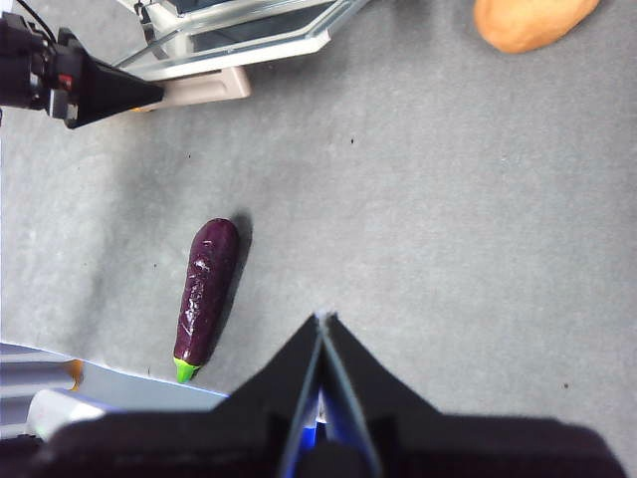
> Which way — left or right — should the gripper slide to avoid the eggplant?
Right.
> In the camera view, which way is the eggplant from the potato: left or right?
Left.
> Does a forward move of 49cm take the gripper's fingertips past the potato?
Yes.
